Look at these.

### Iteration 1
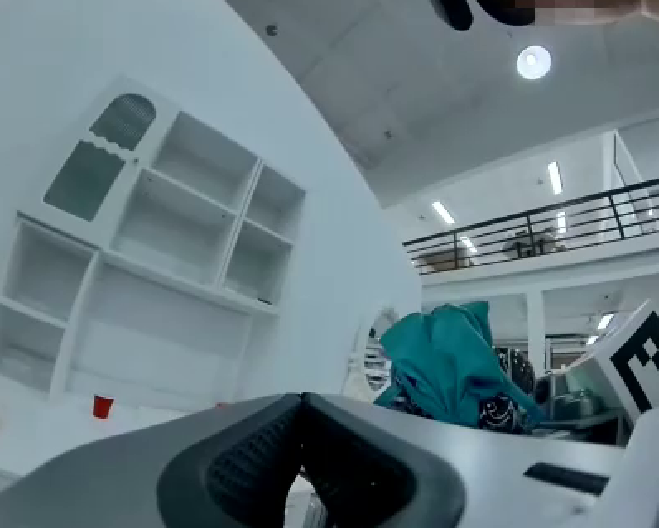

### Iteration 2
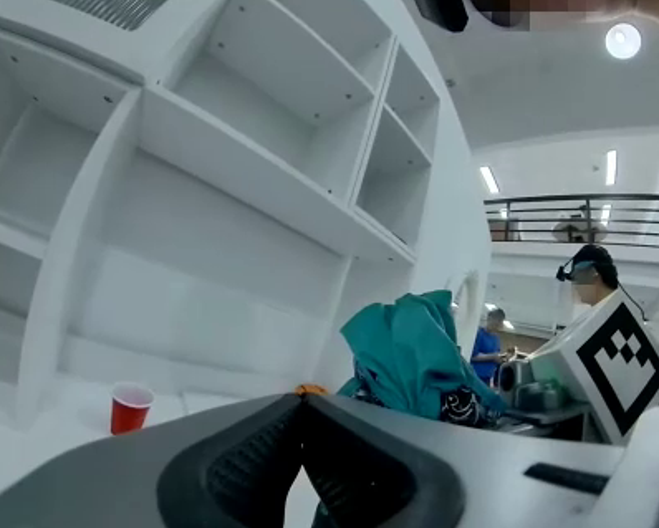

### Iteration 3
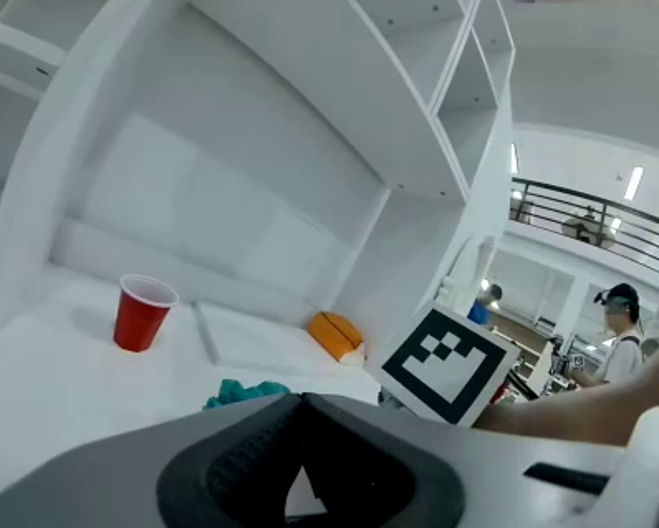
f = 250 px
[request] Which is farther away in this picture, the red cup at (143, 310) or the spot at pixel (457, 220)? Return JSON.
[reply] {"estimate": "spot at pixel (457, 220)"}
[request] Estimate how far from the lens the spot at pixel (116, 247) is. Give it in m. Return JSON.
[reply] {"estimate_m": 0.36}
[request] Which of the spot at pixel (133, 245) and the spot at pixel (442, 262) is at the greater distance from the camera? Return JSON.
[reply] {"estimate": "spot at pixel (442, 262)"}
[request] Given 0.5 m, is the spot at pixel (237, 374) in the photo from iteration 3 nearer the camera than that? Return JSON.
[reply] {"estimate": true}
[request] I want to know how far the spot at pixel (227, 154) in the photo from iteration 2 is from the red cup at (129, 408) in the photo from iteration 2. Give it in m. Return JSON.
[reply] {"estimate_m": 0.45}
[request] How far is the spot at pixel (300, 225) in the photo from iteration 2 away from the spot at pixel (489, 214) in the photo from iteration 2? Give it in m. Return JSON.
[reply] {"estimate_m": 4.56}
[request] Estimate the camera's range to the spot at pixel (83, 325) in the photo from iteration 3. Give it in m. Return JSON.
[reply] {"estimate_m": 0.22}
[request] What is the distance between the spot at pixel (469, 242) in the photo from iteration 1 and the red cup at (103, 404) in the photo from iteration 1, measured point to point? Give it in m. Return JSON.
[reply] {"estimate_m": 5.26}
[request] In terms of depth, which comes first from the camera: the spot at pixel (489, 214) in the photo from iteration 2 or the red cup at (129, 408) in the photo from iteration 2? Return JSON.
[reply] {"estimate": "red cup at (129, 408) in the photo from iteration 2"}
